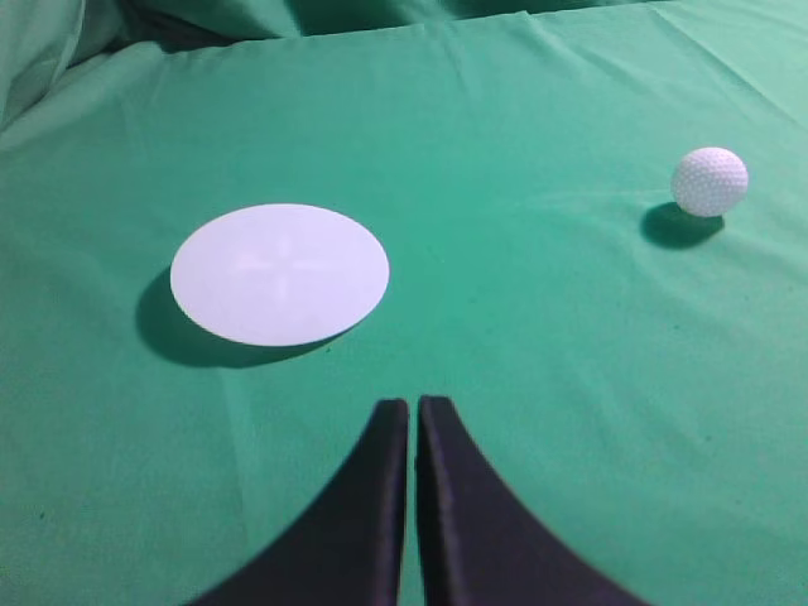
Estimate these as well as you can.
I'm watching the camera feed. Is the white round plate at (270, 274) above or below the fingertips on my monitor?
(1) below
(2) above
2
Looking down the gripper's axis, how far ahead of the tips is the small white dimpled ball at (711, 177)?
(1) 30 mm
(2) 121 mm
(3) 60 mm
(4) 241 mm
4
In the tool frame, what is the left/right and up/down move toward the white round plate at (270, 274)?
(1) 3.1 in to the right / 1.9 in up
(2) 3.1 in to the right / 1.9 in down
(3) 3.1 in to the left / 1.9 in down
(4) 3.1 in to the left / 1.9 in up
3
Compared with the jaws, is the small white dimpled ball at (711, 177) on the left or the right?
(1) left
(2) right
2
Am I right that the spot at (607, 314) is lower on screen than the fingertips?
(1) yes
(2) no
2
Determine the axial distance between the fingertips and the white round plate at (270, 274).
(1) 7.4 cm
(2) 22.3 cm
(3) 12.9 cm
2
